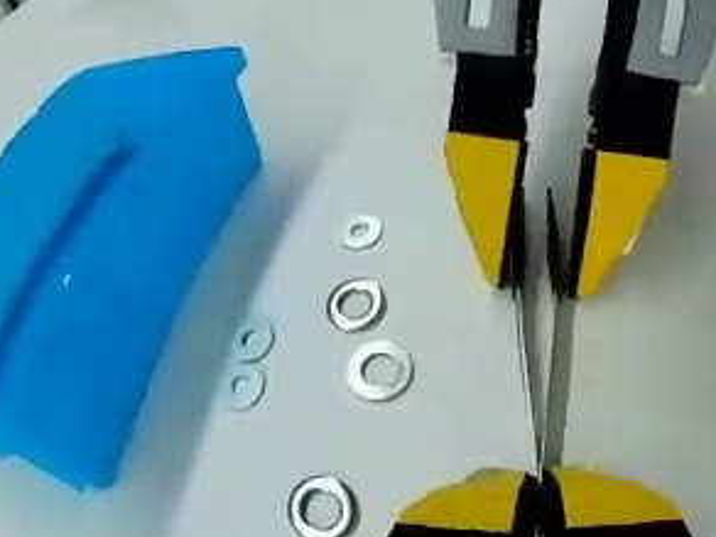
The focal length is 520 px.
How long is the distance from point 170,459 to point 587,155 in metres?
0.154

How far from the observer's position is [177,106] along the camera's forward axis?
0.727ft

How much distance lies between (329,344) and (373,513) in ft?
0.180

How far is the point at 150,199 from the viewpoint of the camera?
0.163 meters

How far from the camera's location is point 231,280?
188 mm

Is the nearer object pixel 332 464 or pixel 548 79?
pixel 332 464

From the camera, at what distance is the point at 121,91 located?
9.04 inches

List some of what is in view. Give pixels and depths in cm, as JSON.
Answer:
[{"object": "tweezers", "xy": [550, 359], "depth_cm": 13.9}, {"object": "washers", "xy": [381, 369], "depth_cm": 15.2}]

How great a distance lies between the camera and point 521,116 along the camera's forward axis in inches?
5.07

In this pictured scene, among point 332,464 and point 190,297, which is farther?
point 190,297

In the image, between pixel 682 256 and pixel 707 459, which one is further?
pixel 682 256

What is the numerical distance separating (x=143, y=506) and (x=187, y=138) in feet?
0.397

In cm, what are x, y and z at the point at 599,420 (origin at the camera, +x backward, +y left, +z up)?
(-12.4, -6.2, -4.2)

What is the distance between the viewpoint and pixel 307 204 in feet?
0.672

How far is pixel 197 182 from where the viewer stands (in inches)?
7.32

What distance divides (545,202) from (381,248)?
2.43 inches

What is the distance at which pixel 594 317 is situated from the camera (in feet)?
0.470

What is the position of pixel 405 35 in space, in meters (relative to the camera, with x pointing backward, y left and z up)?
(-0.282, -0.022, 0.135)
